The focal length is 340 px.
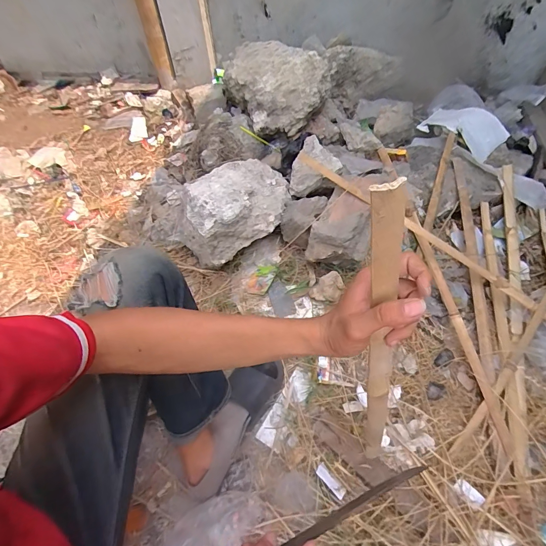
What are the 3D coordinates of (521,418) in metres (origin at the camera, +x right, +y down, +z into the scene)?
(0.533, 0.312, 0.719)

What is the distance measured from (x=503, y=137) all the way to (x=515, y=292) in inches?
25.62

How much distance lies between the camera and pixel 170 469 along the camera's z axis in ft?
2.450

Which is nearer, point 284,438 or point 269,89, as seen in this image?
point 284,438

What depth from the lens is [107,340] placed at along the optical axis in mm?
361

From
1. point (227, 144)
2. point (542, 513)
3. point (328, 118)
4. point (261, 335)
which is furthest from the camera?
point (328, 118)

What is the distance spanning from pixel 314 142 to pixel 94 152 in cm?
85.5

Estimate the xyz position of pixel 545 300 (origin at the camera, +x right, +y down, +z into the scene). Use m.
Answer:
(0.674, 0.067, 0.830)

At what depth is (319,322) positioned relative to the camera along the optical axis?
345 millimetres

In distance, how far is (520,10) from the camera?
3.744 ft

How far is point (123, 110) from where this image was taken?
1383 millimetres

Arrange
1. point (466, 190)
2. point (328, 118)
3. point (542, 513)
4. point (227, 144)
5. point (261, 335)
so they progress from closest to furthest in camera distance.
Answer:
1. point (261, 335)
2. point (542, 513)
3. point (466, 190)
4. point (227, 144)
5. point (328, 118)

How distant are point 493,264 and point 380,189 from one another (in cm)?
88.7

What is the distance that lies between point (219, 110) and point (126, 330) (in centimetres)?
115.9

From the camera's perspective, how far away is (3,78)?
1.492 meters

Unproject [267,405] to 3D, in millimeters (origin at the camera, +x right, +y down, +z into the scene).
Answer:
(-14, 312, 787)

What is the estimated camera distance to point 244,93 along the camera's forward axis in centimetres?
119.0

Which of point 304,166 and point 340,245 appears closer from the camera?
point 340,245

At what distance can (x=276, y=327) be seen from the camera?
359 millimetres

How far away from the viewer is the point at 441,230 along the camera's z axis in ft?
3.338

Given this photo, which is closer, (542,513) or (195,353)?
(195,353)

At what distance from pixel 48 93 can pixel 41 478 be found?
1.686 meters

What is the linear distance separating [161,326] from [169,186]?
35.90 inches
